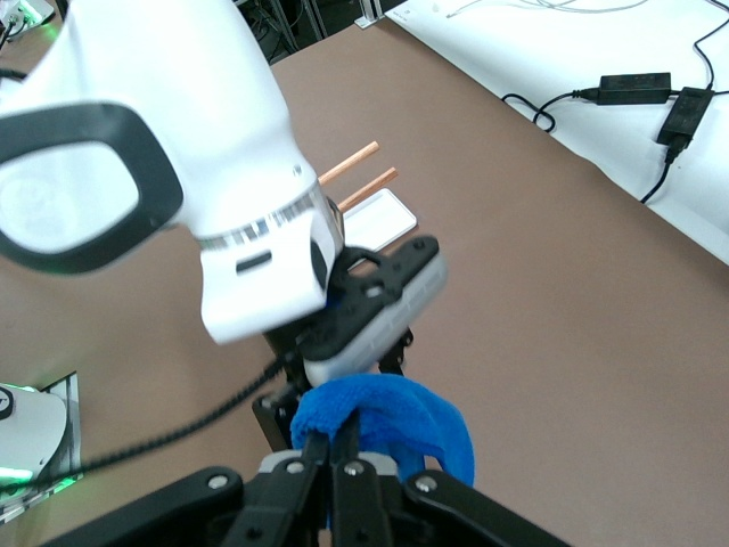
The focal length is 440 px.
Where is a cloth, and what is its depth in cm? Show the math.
Position in the image: (426, 426)
Edges: (302, 398), (472, 450)
Size in the image = √((472 − 302)² + (450 − 398)²) = 178 px
Physical size ≈ 6.5 cm
Distance from the camera = focal length × physical size ÷ size in the image = 440 × 6.5 ÷ 178 = 16.1 cm
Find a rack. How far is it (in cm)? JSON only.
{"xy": [383, 215], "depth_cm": 75.0}
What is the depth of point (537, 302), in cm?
60.6
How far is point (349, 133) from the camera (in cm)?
90.2
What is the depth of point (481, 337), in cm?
60.0
